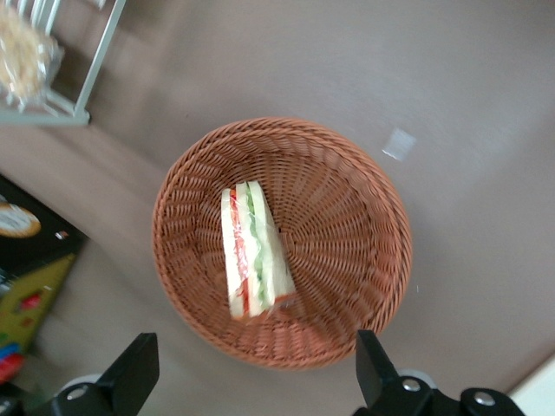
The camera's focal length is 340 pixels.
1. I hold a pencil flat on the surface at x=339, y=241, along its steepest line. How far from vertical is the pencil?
87 degrees
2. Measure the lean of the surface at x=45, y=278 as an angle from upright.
3 degrees
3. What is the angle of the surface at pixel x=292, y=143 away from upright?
28 degrees
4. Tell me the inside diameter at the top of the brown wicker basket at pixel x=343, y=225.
27.5 cm
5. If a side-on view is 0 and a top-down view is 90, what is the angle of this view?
74 degrees
